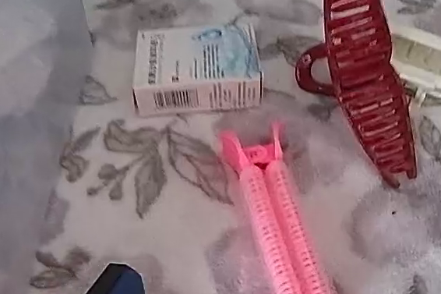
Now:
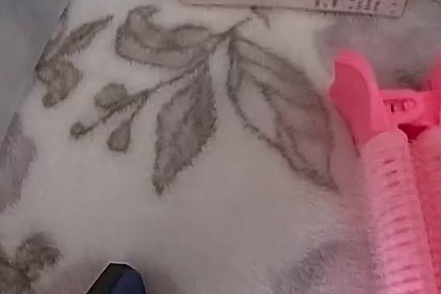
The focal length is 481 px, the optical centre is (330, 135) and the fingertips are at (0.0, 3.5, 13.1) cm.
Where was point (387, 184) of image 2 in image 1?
[251, 192]
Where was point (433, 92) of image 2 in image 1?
[271, 144]
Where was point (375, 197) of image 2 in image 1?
[247, 200]
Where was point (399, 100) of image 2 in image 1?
[254, 151]
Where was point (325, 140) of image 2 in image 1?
[223, 179]
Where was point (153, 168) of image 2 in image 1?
[136, 205]
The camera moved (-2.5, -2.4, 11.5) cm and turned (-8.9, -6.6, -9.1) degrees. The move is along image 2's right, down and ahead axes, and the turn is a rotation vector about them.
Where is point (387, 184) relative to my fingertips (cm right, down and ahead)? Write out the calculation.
In image 1: (251, 192)
Lens distortion: small
With the camera's turn undone = (251, 192) rotated by (8.9, 6.6, 9.1) degrees = (305, 108)
Disparity in x = 305 − 387 = -82 px
Pixels from centre = 305 − 330 = -25 px
Depth = (focal length × move right − pixels from centre × move ahead) / disparity = (481 × (-2.5) − (-25) × 11.5) / (-82) = (-1202.5 − (-287.5)) / (-82) = -915 / (-82) = 11.2 cm
Right of the camera = (x − centre x) × depth / focal length = (387 − 330) × 11.2 / 481 = 1.3 cm
Down from the camera = (y − centre y) × depth / focal length = (184 − 135) × 11.2 / 481 = 1.1 cm
Offset = (right, down, depth) − fingertips = (1.3, 1.1, 11.2) − (0.0, 3.5, 13.1) = (1.3, -2.4, -1.9) cm
Between the fingers? no
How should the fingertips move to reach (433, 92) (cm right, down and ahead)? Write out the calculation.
In image 1: (271, 144)
Lens distortion: small
With the camera's turn undone = (271, 144) rotated by (8.9, 6.6, 9.1) degrees = (332, 64)
Disparity in x = 332 − 433 = -101 px
Pixels from centre = 332 − 330 = 2 px
Depth = (focal length × move right − pixels from centre × move ahead) / disparity = (481 × (-2.5) − 2 × 11.5) / (-101) = (-1202.5 − 23) / (-101) = -1225.5 / (-101) = 12.1 cm
Right of the camera = (x − centre x) × depth / focal length = (433 − 330) × 12.1 / 481 = 2.6 cm
Down from the camera = (y − centre y) × depth / focal length = (92 − 135) × 12.1 / 481 = -1.1 cm
Offset = (right, down, depth) − fingertips = (2.6, -1.1, 12.1) − (0.0, 3.5, 13.1) = (2.6, -4.6, -1.0) cm
Between the fingers? no
